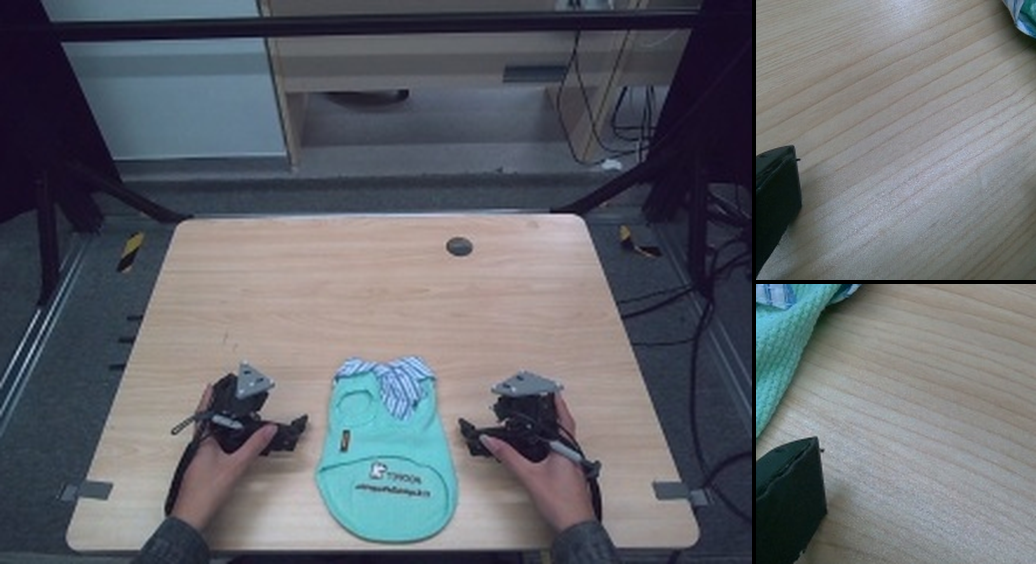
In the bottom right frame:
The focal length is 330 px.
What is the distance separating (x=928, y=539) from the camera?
0.092 m

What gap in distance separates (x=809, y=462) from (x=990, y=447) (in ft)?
0.179

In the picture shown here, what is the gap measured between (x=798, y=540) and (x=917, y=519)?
3.3 centimetres

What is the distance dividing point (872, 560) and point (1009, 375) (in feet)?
0.251

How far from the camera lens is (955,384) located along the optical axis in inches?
4.55

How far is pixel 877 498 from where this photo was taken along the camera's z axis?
10.0 cm

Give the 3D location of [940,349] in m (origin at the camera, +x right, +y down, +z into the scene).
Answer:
(0.017, -0.028, 0.124)

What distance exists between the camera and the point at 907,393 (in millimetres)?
117

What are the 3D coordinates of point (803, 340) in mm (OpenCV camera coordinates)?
(-33, -30, 126)

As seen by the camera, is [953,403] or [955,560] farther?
[953,403]

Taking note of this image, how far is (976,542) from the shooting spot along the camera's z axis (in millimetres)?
89

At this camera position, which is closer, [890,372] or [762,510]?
[762,510]

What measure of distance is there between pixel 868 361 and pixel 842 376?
0.011 meters

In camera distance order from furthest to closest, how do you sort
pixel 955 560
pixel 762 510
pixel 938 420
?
pixel 938 420 > pixel 955 560 > pixel 762 510

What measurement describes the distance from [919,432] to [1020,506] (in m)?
0.039

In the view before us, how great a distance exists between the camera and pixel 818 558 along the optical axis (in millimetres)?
94

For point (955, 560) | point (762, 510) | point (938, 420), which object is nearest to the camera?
point (762, 510)

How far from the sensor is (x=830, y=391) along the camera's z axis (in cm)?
12.2

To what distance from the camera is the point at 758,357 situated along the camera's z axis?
0.384ft

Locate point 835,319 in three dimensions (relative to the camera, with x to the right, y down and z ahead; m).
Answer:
(-0.024, -0.043, 0.139)

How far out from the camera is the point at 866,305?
0.460 ft
